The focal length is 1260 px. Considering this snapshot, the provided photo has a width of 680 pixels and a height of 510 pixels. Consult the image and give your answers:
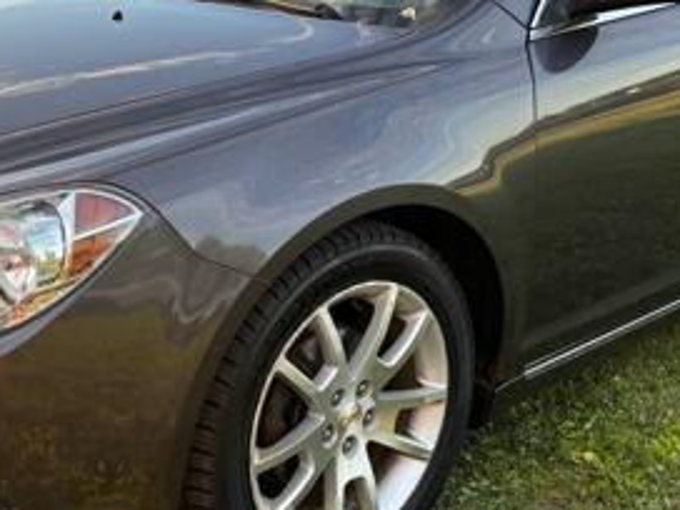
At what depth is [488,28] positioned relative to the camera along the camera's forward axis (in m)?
2.69

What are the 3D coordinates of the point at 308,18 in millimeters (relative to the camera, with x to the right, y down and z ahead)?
(-69, -514, 2734)

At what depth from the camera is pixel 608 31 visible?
9.51 ft

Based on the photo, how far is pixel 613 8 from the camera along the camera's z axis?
289 cm

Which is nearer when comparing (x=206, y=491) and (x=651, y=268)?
(x=206, y=491)

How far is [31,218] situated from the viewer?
203 centimetres

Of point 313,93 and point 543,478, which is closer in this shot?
point 313,93

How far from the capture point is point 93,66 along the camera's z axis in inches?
97.0

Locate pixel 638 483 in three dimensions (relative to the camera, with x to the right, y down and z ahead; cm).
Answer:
(71, 55, 306)

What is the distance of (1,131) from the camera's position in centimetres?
217

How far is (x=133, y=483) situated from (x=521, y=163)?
109 cm

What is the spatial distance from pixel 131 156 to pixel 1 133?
24cm

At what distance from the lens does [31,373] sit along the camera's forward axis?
1992mm

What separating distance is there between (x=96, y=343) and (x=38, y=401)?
0.13m

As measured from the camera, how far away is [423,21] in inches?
106

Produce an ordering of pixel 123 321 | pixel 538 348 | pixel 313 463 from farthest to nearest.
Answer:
pixel 538 348 > pixel 313 463 > pixel 123 321

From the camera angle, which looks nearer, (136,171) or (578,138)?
(136,171)

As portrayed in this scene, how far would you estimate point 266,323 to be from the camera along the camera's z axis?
2236 millimetres

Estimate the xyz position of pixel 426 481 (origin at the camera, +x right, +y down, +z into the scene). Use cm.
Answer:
(18, 49, 272)

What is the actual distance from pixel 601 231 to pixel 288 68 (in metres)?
0.91

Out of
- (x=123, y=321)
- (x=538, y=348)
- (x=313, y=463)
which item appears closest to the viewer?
(x=123, y=321)

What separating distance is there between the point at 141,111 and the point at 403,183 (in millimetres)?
525

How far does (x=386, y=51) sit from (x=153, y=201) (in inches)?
27.5
